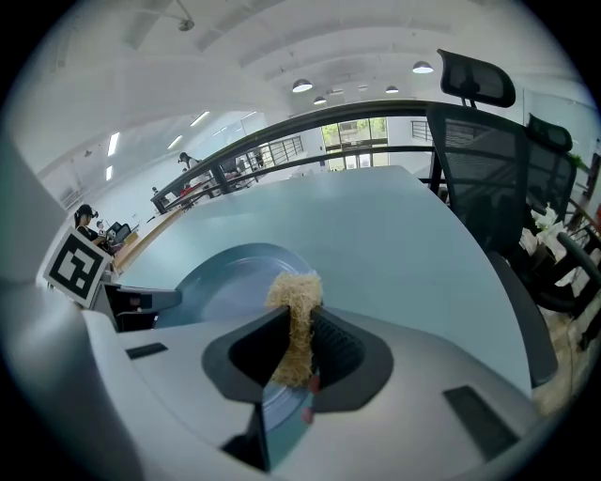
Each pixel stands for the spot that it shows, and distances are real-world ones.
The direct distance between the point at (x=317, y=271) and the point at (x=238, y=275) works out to 12.7 cm.
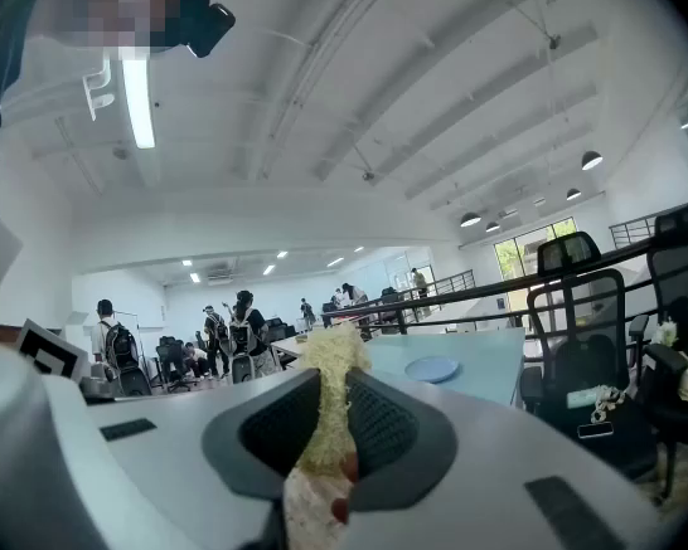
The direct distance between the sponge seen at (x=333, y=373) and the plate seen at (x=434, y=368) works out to 90.3 cm.
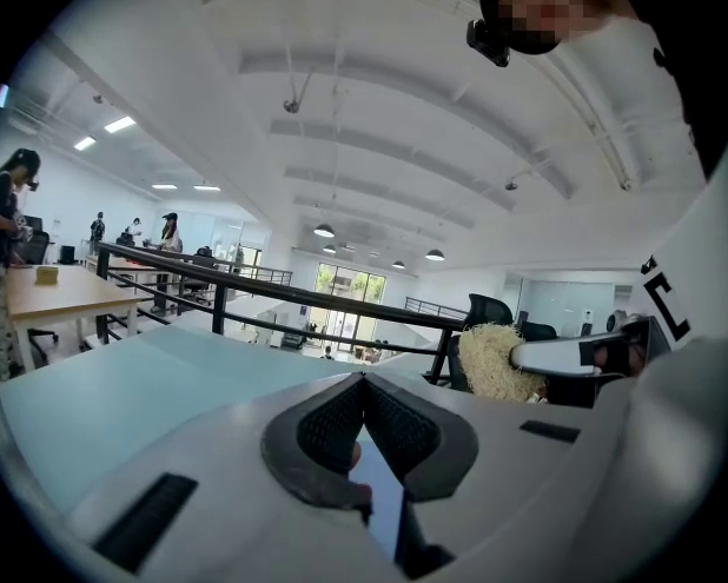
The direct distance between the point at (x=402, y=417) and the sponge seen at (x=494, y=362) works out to 12.7 cm.
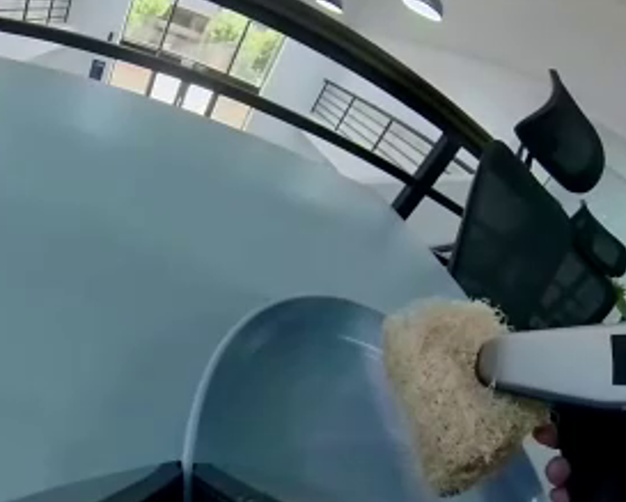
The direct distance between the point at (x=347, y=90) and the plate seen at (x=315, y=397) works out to 712.7 cm.
